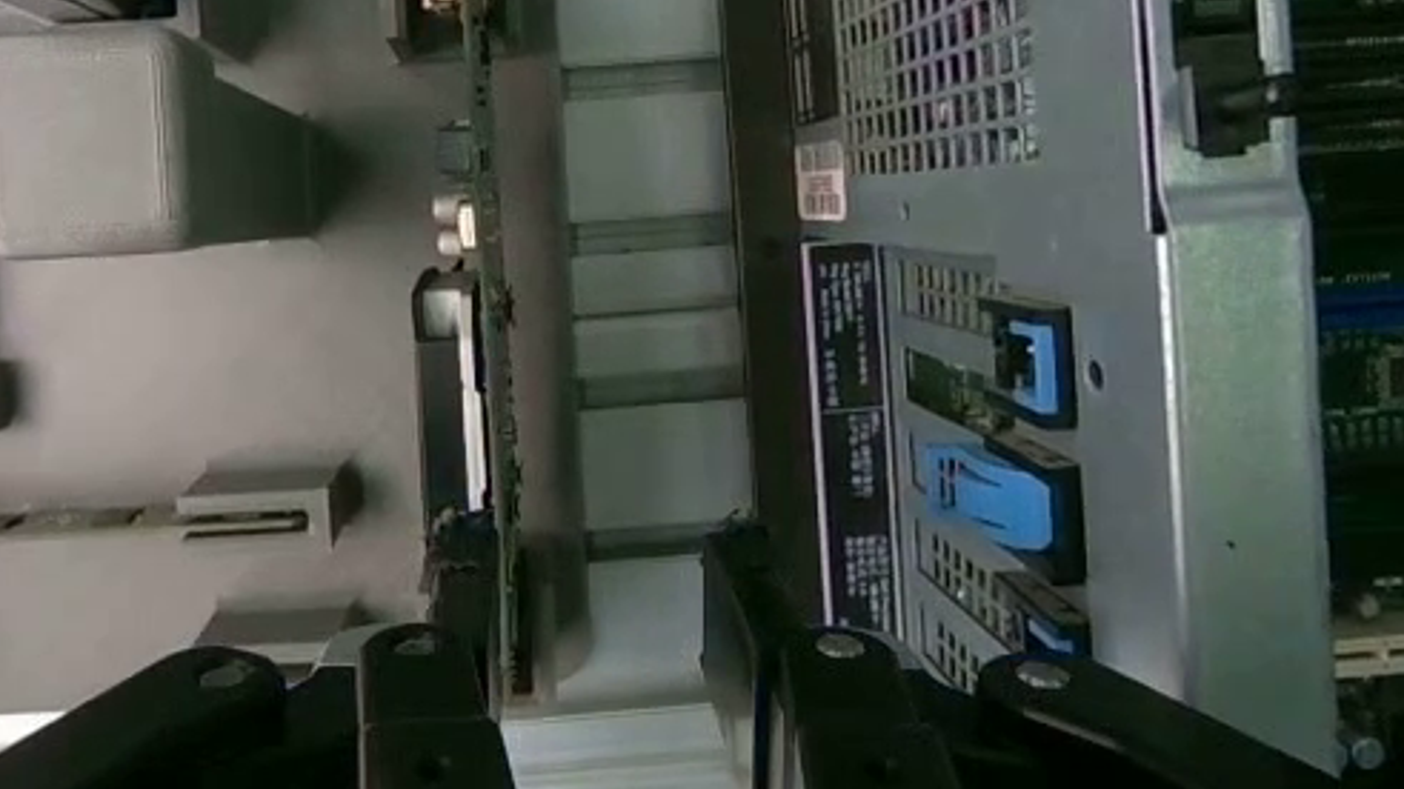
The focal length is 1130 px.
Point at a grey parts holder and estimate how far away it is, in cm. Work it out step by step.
Location: (115, 147)
Edge pixels: (136, 27), (148, 253)
Apparent size = √((148 − 136)² + (253 − 27)²) = 226 px
Physical size ≈ 2.9 cm
Distance = focal length × physical size ÷ apparent size = 1130 × 2.9 ÷ 226 = 14.5 cm
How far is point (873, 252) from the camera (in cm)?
27.1
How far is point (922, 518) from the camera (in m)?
0.261
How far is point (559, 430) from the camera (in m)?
0.286
